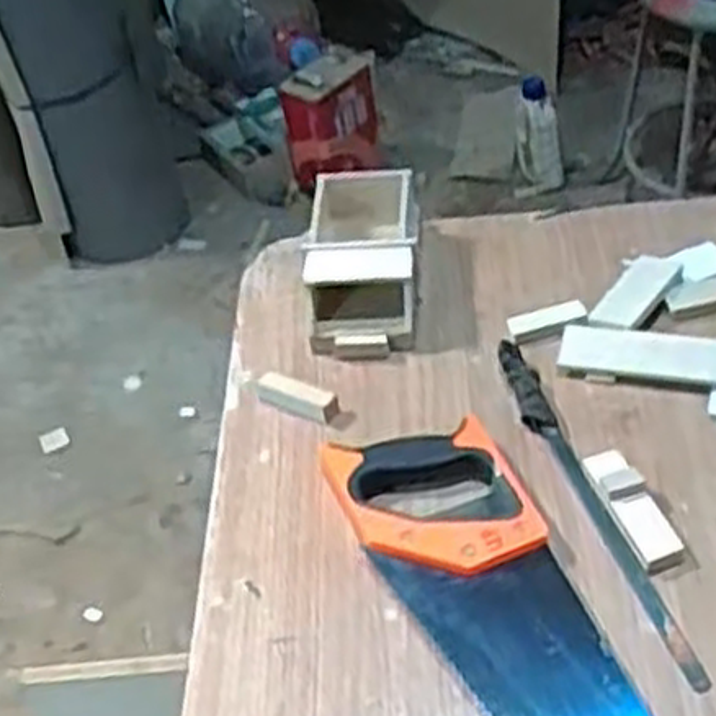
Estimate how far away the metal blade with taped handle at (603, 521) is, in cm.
80.1
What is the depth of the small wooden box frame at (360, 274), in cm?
94.7
